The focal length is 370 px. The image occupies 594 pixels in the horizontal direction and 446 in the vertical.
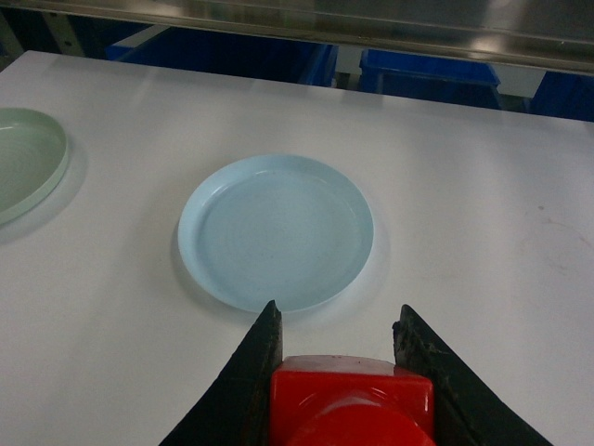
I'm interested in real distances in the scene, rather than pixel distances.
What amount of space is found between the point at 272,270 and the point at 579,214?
332 millimetres

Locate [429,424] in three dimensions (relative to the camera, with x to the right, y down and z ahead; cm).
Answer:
(2.5, 3.8, 7.4)

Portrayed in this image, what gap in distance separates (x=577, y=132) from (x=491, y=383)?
371mm

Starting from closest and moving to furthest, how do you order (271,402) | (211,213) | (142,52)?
1. (271,402)
2. (211,213)
3. (142,52)

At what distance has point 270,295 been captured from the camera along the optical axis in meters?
0.326

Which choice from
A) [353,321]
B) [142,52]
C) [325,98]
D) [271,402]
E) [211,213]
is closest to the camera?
[271,402]

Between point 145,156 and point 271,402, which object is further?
point 145,156

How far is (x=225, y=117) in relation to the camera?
47.1 cm

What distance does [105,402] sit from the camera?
27.5 cm

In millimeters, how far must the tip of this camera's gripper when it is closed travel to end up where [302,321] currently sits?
221

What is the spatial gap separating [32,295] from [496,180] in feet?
1.571

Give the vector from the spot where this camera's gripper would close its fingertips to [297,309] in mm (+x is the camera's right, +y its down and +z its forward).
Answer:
(-15, 42, 203)

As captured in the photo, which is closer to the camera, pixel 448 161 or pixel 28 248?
pixel 28 248

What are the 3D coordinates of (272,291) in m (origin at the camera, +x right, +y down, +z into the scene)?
(-0.029, 0.053, 0.329)

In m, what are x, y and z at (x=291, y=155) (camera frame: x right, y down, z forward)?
(-0.014, -0.081, 0.404)

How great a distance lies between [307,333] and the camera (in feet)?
1.015

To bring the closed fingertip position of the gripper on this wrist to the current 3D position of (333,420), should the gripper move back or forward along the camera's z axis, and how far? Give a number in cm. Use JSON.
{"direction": "back", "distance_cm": 3.8}

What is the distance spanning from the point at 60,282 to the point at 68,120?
23.6 cm

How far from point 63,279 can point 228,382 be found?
0.333m

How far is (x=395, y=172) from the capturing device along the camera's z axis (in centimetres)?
42.4

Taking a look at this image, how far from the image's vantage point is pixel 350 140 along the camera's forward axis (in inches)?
17.83

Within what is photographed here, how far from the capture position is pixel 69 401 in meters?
0.275

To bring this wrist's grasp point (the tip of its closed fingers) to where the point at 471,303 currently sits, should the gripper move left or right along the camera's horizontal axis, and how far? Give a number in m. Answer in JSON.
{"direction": "right", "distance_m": 0.138}

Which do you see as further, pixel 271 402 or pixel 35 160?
pixel 35 160

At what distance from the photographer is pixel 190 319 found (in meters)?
0.314

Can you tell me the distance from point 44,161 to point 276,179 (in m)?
0.260

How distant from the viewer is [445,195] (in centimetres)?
40.7
